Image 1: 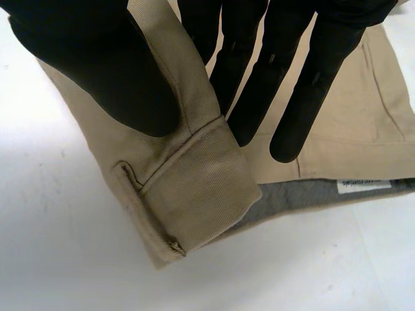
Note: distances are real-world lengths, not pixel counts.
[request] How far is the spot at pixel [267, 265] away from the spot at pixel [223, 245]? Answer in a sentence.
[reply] My estimate is 45 mm.
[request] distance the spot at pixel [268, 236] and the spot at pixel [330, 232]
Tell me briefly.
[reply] roughly 68 mm
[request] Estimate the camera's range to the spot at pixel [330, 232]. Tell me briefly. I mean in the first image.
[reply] Depth: 253 mm.
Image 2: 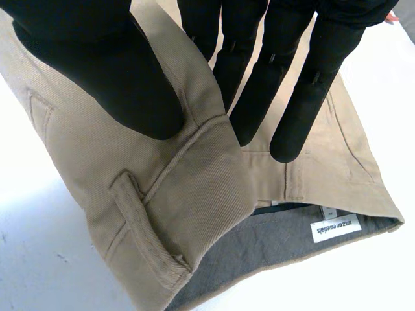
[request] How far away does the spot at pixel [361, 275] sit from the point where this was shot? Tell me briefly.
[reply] Maybe 271 mm.
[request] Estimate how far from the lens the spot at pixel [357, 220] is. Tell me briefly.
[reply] Somewhere near 277 mm.
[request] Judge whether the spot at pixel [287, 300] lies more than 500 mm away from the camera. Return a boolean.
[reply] False
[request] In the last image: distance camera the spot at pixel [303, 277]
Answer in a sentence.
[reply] I'd say 246 mm.
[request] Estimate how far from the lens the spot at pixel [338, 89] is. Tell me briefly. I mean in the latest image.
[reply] About 358 mm.
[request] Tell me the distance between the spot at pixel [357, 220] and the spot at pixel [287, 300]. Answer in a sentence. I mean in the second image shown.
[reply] They're about 119 mm apart.
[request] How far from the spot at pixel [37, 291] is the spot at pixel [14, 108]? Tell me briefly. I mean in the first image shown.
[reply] Around 150 mm, point to point.
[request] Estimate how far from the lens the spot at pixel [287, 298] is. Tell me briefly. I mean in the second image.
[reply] Maybe 234 mm.
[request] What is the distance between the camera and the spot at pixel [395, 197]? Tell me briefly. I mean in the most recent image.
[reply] Around 326 mm.
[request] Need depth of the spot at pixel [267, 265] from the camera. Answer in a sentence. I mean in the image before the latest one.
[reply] It's 233 mm away.
